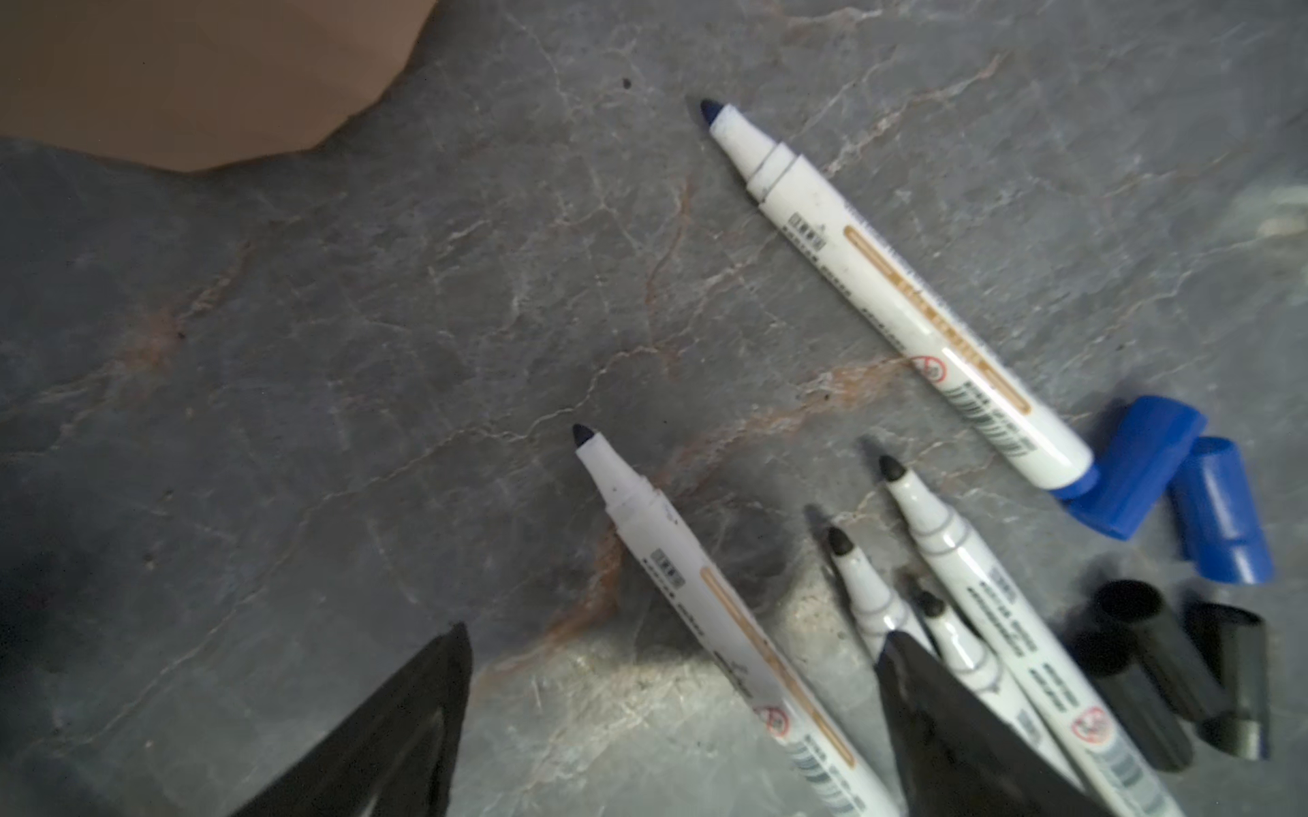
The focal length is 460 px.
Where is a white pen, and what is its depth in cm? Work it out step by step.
Position in the image: (656, 534)
Endpoints: (702, 646), (749, 610)
Span in pixels = √((749 − 702)² + (646 − 610)²) = 59 px
Real span ≈ 1.3 cm
Distance = focal length × real span ÷ span in pixels = 460 × 1.3 ÷ 59 = 10.1 cm
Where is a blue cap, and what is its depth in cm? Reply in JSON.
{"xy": [1160, 427], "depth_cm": 11.4}
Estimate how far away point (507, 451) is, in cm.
11.0
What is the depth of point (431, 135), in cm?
10.5
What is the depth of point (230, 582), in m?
0.106
